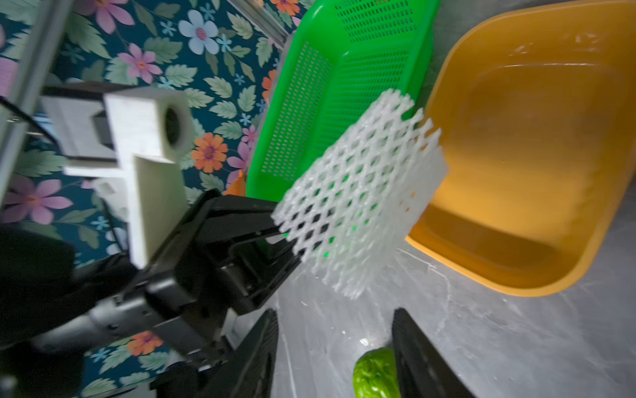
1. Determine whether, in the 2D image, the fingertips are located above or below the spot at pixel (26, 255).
below
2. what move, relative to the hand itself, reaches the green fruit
4.9 centimetres right, 18.1 centimetres down, 7.4 centimetres forward
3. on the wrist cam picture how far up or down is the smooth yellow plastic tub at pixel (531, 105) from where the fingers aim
5.9 centimetres up
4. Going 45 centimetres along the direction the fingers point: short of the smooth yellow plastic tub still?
nope
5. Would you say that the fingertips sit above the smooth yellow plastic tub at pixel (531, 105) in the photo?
nope
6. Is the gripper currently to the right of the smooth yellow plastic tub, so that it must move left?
nope
